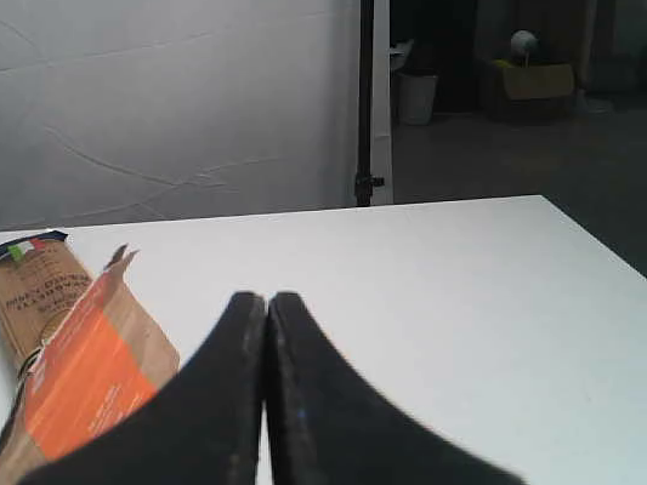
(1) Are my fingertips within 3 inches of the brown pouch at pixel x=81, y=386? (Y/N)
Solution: N
